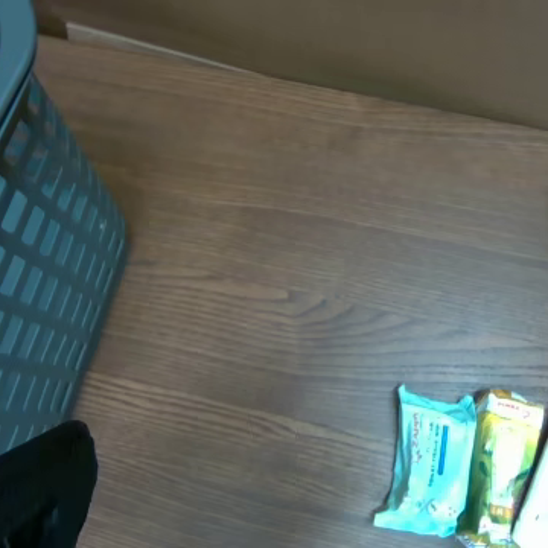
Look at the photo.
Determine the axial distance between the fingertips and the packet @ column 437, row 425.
Around 0.271 m.
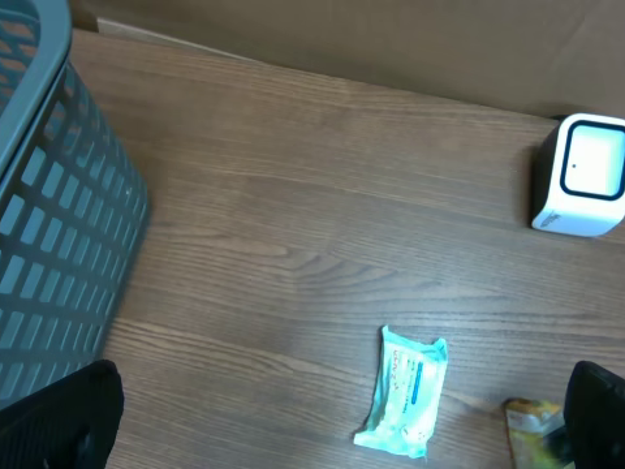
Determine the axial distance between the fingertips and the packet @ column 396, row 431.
Around 0.228 m.
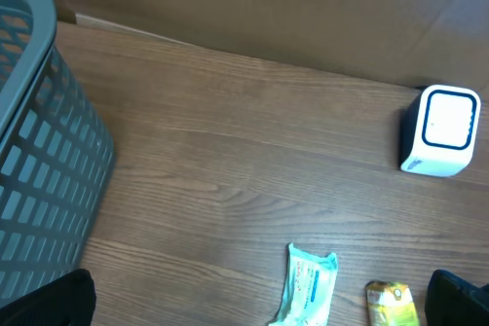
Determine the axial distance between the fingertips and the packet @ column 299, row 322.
Around 0.228 m.
